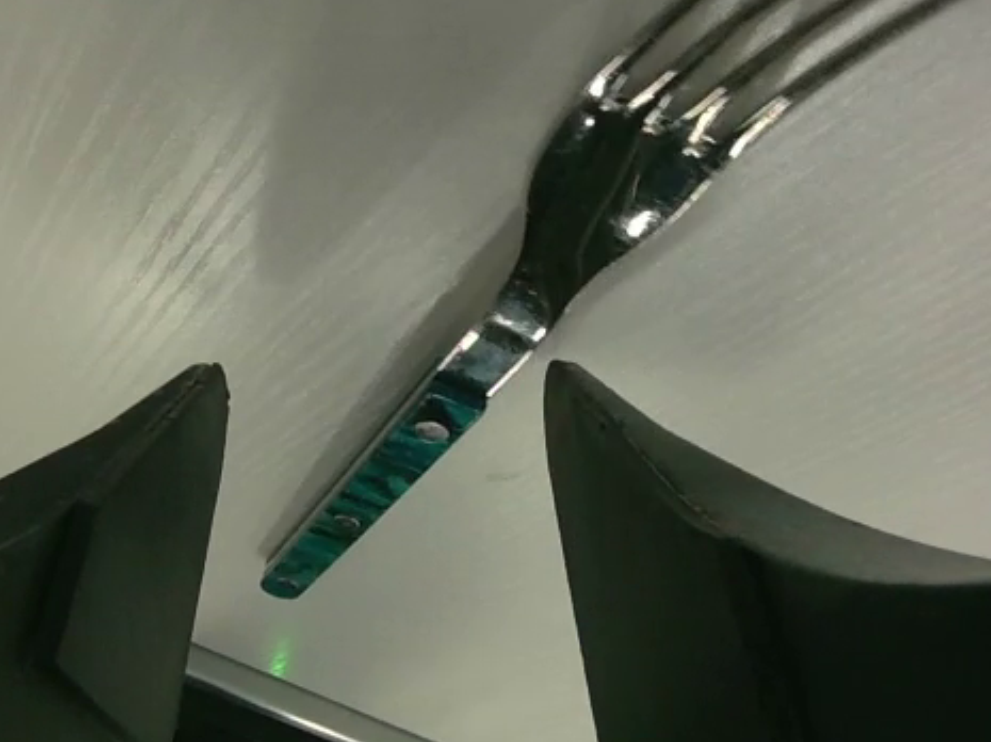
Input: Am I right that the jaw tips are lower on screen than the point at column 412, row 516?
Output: no
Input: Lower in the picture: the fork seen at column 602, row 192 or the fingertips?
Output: the fingertips
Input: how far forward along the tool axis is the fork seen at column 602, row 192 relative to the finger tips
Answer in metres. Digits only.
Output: 0.009
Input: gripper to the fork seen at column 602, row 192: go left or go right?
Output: right
